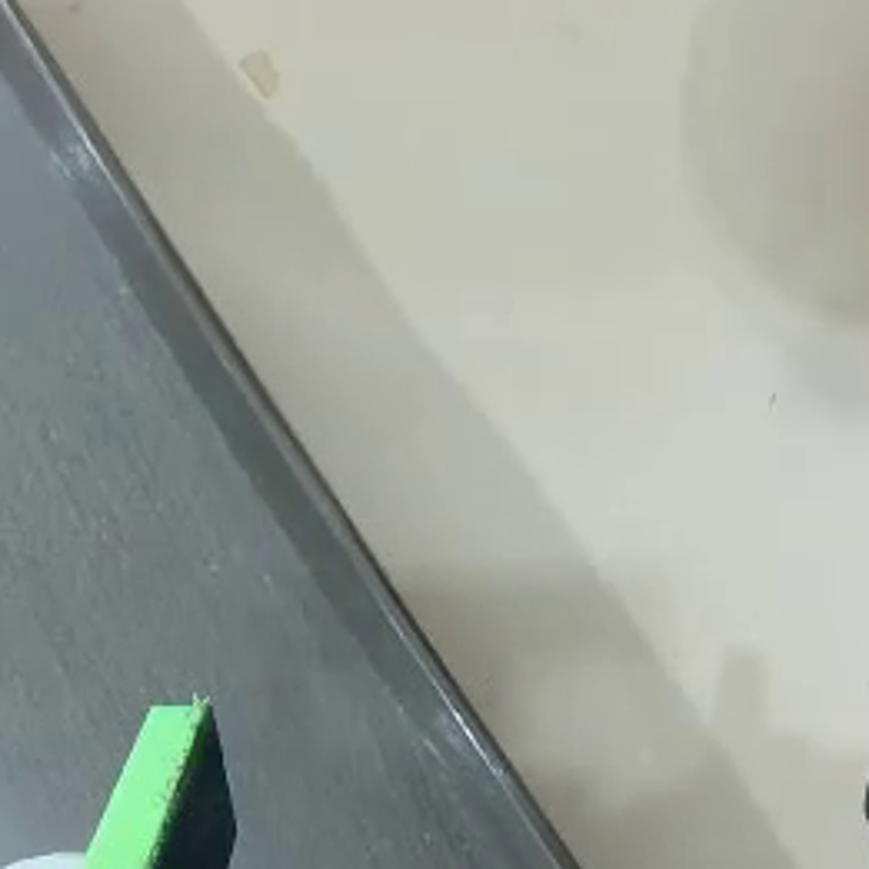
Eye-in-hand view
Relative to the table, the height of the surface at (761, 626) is 0.000 meters.
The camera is 0.255 meters above the table.
